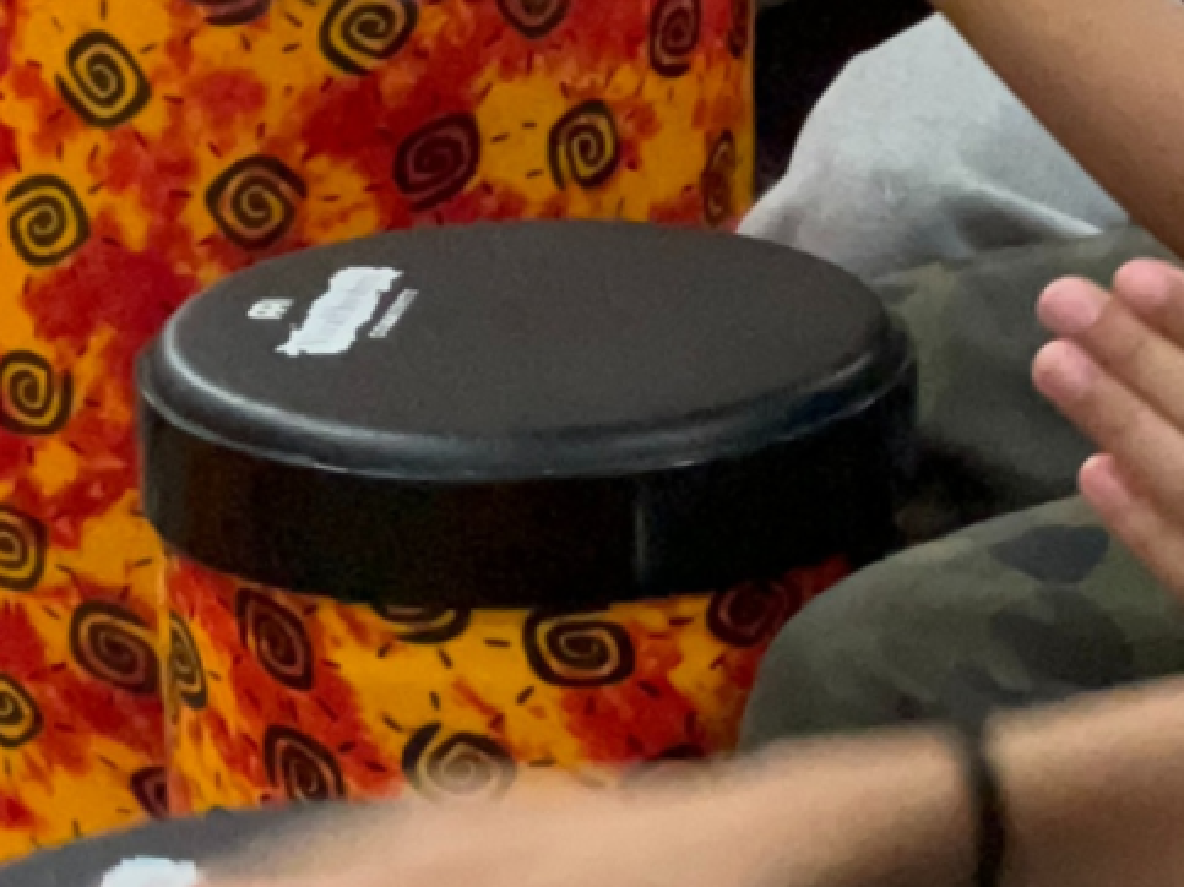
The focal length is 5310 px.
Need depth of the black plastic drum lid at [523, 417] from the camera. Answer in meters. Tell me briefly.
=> The camera sees the black plastic drum lid at [523, 417] at a depth of 1.32 meters.
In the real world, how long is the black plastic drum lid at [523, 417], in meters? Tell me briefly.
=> Taking its longest dimension, the black plastic drum lid at [523, 417] measures about 0.19 meters.
